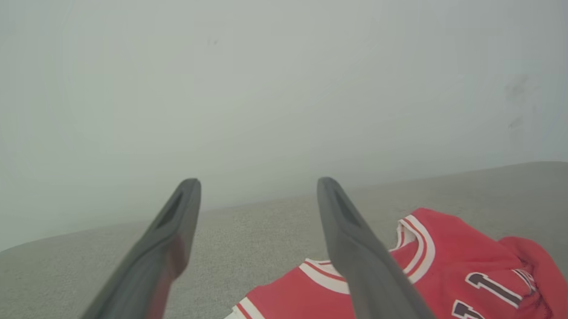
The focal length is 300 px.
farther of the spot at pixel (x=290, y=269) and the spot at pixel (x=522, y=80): The spot at pixel (x=522, y=80)
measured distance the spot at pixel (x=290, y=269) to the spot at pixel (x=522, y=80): 78 centimeters
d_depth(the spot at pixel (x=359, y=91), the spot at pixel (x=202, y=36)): 11 centimeters
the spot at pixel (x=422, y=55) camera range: 65 centimeters
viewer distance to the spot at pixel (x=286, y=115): 63 centimeters
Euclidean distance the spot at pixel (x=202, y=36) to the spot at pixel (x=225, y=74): 8 centimeters
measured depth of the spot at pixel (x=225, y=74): 57 centimeters
